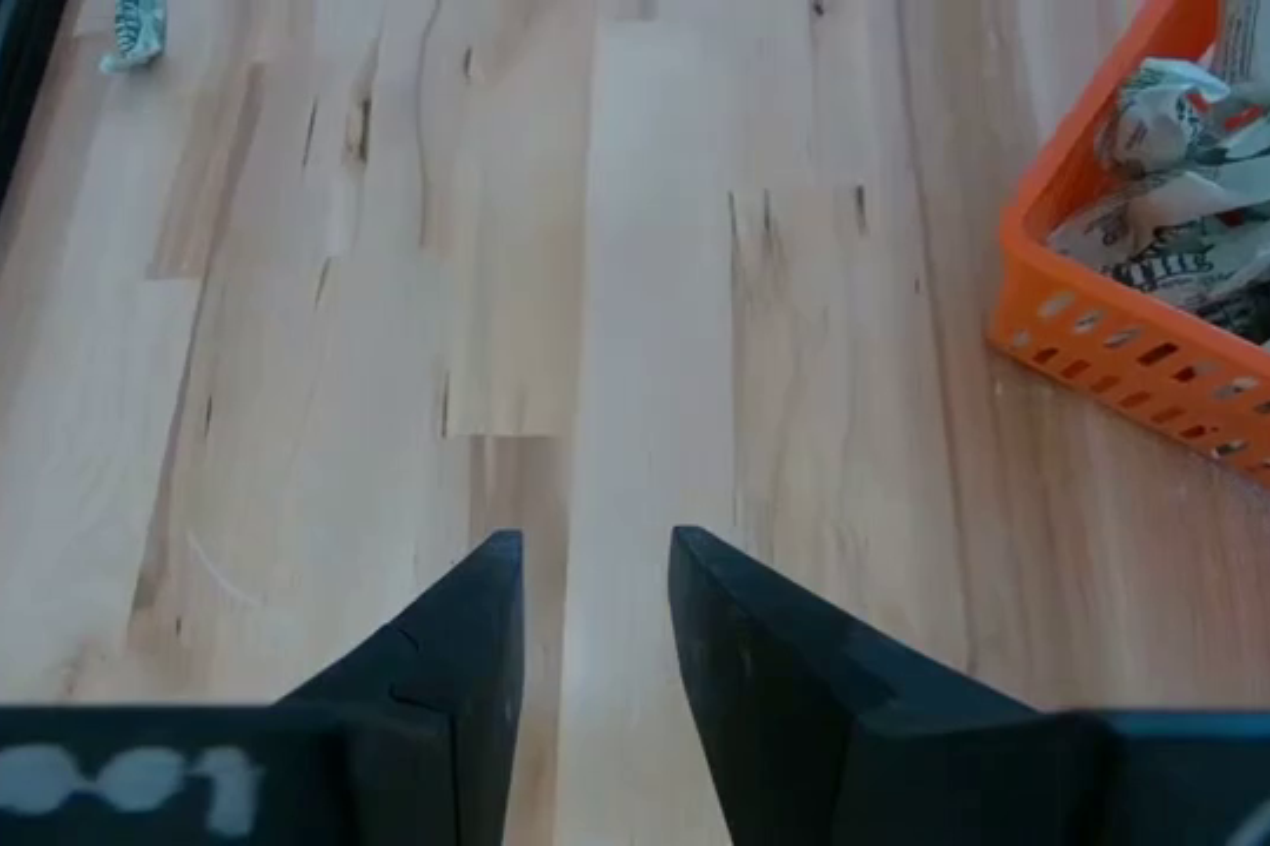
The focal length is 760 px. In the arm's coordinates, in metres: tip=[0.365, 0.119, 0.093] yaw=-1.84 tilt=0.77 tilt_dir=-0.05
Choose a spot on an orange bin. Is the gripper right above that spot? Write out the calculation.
Orange bin: pixel (1184, 377)
Where the gripper would land: (651, 645)
Gap right in the picture ≈ 0.114 m
Gap up in the picture ≈ 0.045 m
Picture right, in the arm's axes = (cos(yaw), sin(yaw)) = (cos(-1.84), sin(-1.84)) = (-0.266, -0.964)
Picture up, in the arm's axes = (-sin(yaw), cos(yaw)) = (0.964, -0.266)
Move = gap right × picture right + gap up × picture up = 0.114 × (-0.266, -0.964) + 0.045 × (0.964, -0.266) = (0.013, -0.122) m
New position = tip + move = (0.365, 0.119) + (0.013, -0.122) = (0.378, -0.003) m
Distance to move = √(0.013² + (-0.122)²) = 0.123 m
Lined up (within 0.02 m)? 0.123 ≥ 0.02, so no
